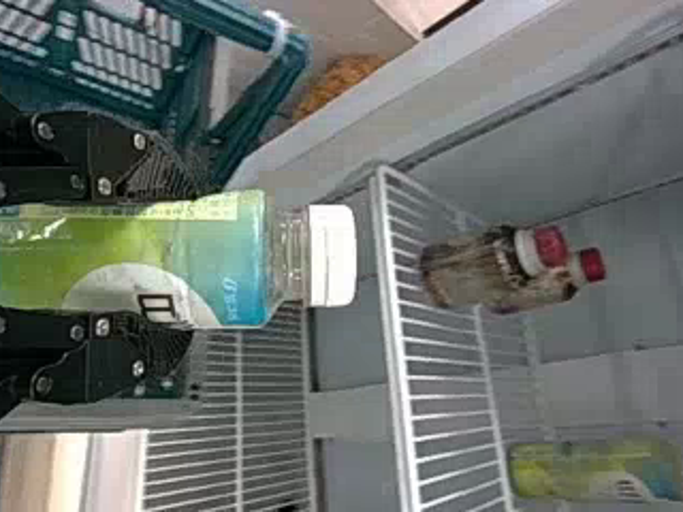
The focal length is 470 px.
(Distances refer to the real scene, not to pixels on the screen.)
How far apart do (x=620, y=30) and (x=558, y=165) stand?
7.47 inches

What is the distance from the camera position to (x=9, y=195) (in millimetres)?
110

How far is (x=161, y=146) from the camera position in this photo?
16.3 cm

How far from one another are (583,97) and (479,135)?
91 mm

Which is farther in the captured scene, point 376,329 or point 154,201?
point 376,329

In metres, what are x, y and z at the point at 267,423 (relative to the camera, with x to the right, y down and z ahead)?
(-0.132, 0.301, 0.831)

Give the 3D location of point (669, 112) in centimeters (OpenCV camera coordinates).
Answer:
(30.1, -13.3, 42.1)

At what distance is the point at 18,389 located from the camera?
11.6 cm

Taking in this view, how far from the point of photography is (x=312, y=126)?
0.447m

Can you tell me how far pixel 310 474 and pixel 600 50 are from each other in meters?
0.796

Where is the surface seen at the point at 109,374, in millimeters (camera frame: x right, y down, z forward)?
(-69, 35, 137)

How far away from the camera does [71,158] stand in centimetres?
12.6

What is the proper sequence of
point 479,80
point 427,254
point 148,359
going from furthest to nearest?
point 427,254 → point 479,80 → point 148,359

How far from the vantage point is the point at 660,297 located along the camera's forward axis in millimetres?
571

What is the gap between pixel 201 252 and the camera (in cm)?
16.1

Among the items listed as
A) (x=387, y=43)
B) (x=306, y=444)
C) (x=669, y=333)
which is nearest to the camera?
(x=669, y=333)

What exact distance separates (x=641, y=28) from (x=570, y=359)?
1.396ft

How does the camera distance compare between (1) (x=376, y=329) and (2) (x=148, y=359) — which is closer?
(2) (x=148, y=359)

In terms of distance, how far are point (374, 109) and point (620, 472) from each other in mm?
394

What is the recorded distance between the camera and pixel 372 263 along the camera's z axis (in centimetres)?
77.2

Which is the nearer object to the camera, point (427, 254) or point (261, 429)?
point (427, 254)

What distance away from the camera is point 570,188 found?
22.19 inches

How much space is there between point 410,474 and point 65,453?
1.468ft
